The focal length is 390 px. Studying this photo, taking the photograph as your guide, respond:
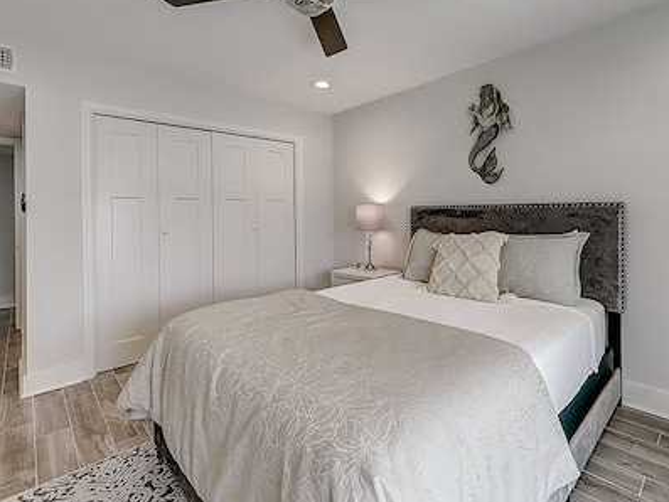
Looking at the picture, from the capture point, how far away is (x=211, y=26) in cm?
247

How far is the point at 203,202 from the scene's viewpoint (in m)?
3.73

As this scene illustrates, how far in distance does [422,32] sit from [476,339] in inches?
78.7

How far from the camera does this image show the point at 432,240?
9.87 ft

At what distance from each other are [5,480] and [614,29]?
4.07 meters

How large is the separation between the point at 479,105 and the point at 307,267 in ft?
8.15

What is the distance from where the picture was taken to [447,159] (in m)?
3.29

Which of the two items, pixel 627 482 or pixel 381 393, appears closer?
pixel 381 393

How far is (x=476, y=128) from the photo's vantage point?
3.02 m

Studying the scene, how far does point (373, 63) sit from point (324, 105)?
4.05 feet

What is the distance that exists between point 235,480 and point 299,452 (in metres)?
0.33

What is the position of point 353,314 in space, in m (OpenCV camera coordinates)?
(0.11, 0.31, 2.06)

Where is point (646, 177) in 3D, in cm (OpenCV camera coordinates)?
(189, -45, 216)

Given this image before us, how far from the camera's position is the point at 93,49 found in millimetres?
2884

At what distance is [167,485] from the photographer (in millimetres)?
1995

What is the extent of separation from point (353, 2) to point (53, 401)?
3154 mm

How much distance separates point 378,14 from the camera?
222 cm

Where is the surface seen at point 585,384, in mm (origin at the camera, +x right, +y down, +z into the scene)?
(1289, 671, 1953)

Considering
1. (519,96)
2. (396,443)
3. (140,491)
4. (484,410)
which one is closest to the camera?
(396,443)

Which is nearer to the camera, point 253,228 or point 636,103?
point 636,103

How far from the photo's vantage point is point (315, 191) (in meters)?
4.48

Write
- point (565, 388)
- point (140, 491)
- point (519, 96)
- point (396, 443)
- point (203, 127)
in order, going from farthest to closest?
point (203, 127) > point (519, 96) > point (140, 491) > point (565, 388) > point (396, 443)

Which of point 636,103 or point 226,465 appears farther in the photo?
point 636,103
